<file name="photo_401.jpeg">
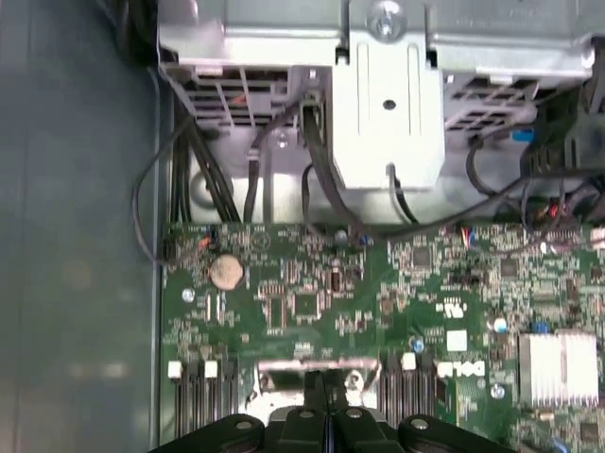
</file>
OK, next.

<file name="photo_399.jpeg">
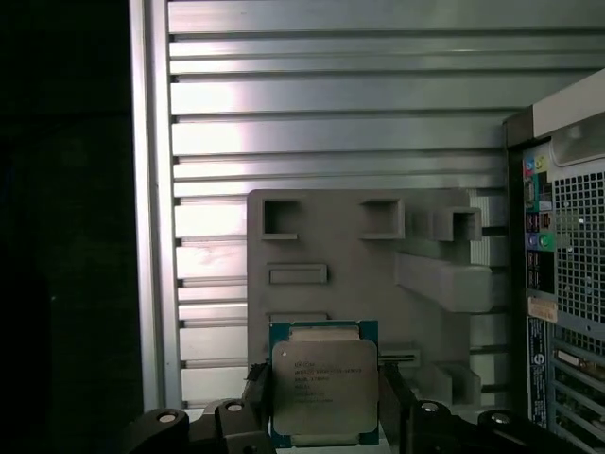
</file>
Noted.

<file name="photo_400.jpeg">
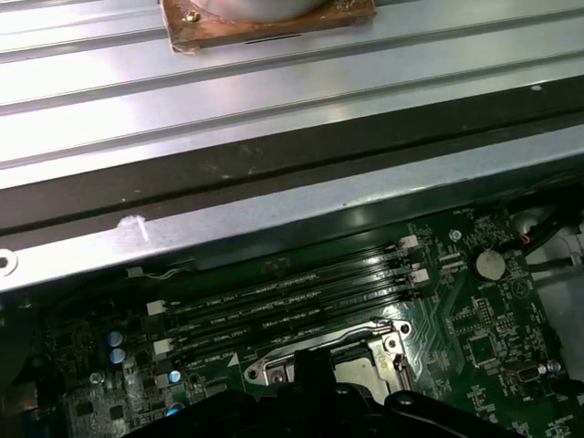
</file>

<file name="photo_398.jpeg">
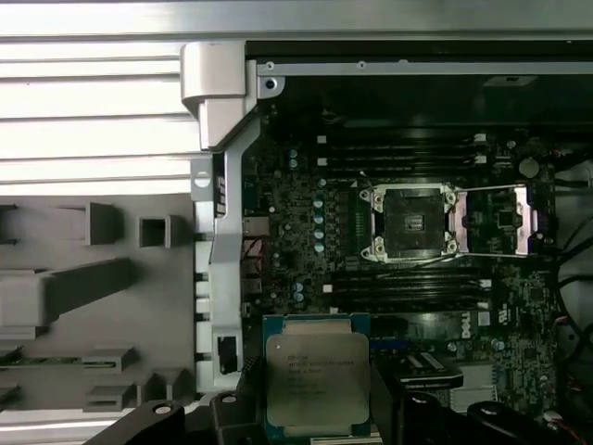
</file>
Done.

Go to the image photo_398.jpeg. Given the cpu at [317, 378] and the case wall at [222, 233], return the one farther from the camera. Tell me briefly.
I'd go with the case wall.

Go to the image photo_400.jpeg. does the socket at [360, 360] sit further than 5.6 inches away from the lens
yes

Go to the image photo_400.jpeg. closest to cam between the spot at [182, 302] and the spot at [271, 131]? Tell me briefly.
It's the spot at [182, 302].

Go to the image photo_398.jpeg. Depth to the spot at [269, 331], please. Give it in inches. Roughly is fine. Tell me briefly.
Roughly 6 inches.

